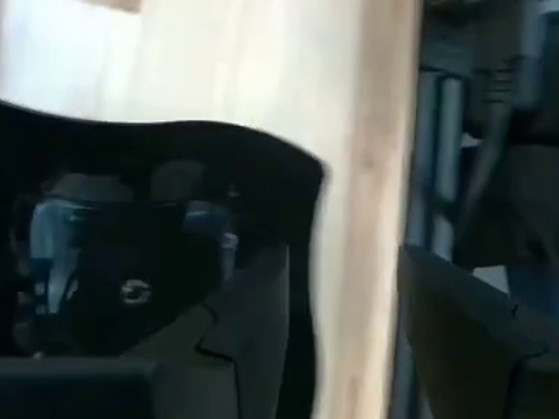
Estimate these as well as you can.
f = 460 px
Lining my fingers up with the glossy black wavy-edged mini plate at pixel x=110, y=255 takes a sideways move of 6.0 cm to the left.
Measured along the approach axis, the fingertips are short of the glossy black wavy-edged mini plate at pixel x=110, y=255 by 0.9 cm.
